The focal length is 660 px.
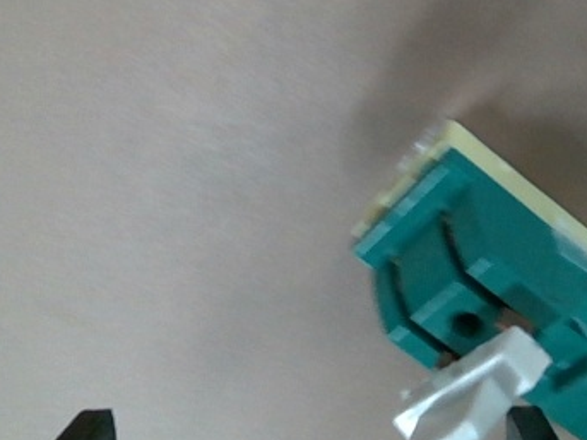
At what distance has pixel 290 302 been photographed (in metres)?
0.24

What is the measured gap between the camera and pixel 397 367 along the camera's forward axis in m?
0.24

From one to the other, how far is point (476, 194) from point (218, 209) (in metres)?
0.10

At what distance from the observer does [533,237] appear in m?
0.17

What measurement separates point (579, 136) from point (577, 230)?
0.088 feet

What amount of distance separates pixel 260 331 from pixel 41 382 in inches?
4.81

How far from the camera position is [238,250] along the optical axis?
0.24 metres

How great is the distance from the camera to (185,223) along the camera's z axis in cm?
23.8

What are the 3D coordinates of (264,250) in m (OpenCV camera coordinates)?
(-0.010, 0.010, 0.233)

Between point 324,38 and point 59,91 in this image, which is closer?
point 324,38

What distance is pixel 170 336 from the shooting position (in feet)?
0.89

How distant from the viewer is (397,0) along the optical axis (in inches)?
6.79

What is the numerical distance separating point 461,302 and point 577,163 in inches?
2.24

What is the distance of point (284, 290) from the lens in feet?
0.79

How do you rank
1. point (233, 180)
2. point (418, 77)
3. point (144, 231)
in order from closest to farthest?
1. point (418, 77)
2. point (233, 180)
3. point (144, 231)

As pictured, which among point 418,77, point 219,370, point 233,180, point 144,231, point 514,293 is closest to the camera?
point 514,293

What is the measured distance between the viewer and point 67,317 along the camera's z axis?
0.28 metres

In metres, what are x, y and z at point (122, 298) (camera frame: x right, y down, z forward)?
(-0.066, 0.030, 0.269)

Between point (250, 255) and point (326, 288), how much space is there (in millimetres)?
29

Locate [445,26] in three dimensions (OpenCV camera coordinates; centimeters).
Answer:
(4.1, -5.2, 17.2)

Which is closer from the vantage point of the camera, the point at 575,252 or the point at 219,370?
the point at 575,252

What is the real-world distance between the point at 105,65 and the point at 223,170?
0.05 m

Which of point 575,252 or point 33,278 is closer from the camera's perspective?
point 575,252
